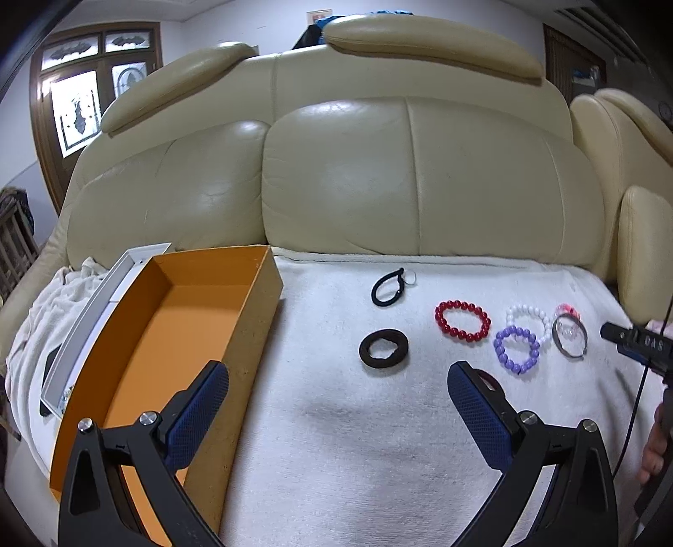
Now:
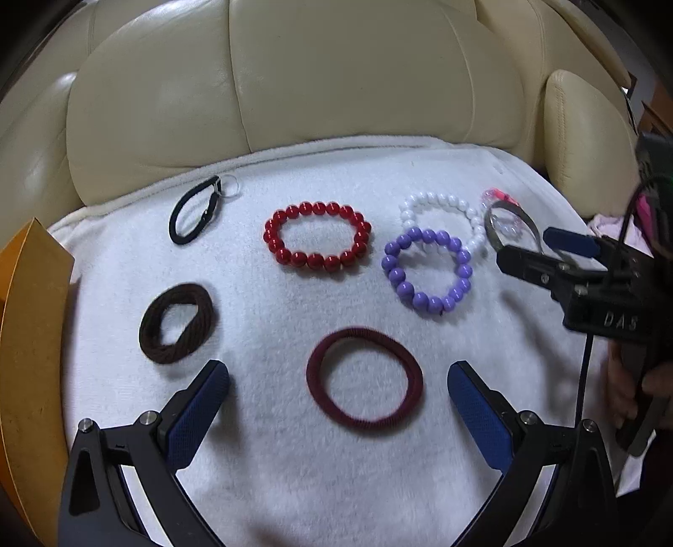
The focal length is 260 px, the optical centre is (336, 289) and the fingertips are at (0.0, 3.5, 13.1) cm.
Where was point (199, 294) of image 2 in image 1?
[402, 337]
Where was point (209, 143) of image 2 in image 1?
[394, 241]
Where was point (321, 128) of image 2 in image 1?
[465, 247]
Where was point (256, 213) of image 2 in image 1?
[428, 300]
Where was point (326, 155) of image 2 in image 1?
[465, 267]
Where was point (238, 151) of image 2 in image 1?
[411, 251]
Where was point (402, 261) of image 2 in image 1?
[503, 343]
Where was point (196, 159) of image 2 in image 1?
[382, 248]
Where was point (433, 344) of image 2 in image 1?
[512, 388]
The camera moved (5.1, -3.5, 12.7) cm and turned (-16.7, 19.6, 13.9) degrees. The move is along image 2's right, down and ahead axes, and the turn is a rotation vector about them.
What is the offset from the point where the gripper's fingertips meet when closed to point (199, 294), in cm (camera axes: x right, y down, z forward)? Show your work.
In image 1: (402, 337)
Lens distortion: too large to triangulate
Depth ≈ 12.4 cm
Right of the camera ≈ -7.3 cm
Down from the camera ≈ 0.3 cm
Offset = (right, down, depth) - fingertips = (-7.3, 0.3, 12.4) - (0.0, 3.5, 13.1) = (-7.3, -3.2, -0.7) cm
Between the fingers? no
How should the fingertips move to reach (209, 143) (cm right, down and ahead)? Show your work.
In image 1: (394, 241)
Lens distortion: too large to triangulate
Depth ≈ 18.8 cm
Right of the camera ≈ -11.5 cm
Down from the camera ≈ -13.3 cm
Offset = (right, down, depth) - fingertips = (-11.5, -13.3, 18.8) - (0.0, 3.5, 13.1) = (-11.5, -16.8, 5.7) cm
Between the fingers? no
